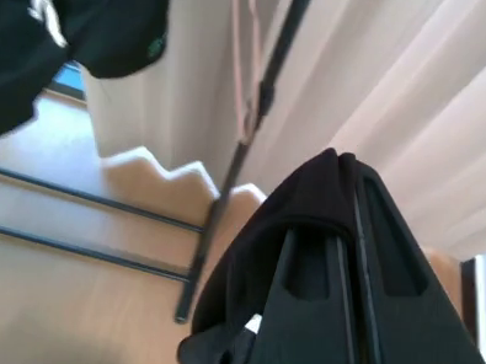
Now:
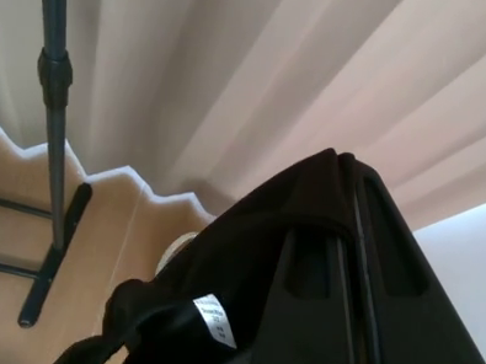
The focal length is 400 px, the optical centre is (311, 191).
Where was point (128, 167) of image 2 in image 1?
[251, 184]
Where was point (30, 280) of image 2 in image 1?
[181, 283]
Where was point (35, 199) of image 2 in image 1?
[179, 214]
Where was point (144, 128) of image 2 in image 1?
[272, 147]
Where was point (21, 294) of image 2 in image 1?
[175, 295]
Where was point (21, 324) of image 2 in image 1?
[177, 320]
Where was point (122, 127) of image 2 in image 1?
[254, 147]
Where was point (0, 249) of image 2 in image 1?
[157, 256]
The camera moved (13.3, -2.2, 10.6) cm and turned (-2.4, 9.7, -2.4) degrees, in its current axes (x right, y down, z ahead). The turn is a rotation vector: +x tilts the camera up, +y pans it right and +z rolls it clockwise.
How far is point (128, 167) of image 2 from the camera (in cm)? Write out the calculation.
In image 1: (251, 184)
Lens distortion: small
With the camera's turn undone = (251, 184) rotated by (2.4, -9.7, 2.4) degrees = (180, 162)
Parallax in x = 180 − 128 = 52 px
Pixels from centre = 180 − 311 = -131 px
Depth = (focal length × move right − pixels from centre × move ahead) / parallax = (400 × 13.3 − (-131) × 10.6) / 52 = (5320 − (-1388.6)) / 52 = 6708.6 / 52 = 129.0 cm
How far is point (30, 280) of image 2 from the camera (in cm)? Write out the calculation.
In image 1: (181, 283)
Lens distortion: too large to triangulate
Depth by eye ≈ 105.3 cm
